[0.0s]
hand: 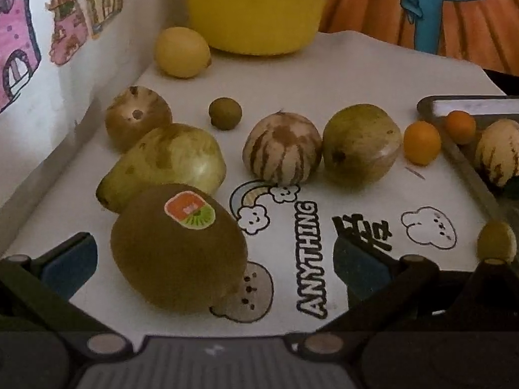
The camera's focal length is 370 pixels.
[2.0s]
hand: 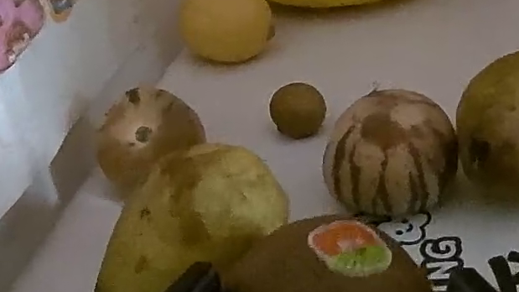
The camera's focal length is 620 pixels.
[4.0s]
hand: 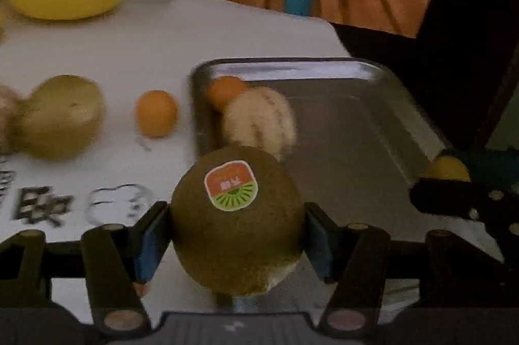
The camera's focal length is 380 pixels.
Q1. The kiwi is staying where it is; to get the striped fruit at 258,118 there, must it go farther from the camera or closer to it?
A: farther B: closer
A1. B

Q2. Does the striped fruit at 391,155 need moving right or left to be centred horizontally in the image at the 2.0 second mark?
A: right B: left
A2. B

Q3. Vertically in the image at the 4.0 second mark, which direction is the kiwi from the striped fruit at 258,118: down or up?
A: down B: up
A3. A

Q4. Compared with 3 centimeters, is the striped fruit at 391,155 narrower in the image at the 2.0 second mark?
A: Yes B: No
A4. B

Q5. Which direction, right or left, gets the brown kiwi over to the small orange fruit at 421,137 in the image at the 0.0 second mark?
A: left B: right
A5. B

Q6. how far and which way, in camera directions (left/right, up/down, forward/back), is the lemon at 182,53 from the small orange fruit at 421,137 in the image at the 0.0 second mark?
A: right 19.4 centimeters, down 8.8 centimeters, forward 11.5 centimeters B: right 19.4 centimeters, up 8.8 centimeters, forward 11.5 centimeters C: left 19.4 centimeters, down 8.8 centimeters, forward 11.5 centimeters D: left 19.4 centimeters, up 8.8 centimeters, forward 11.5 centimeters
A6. D

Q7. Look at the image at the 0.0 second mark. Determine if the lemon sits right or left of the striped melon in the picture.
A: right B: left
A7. B

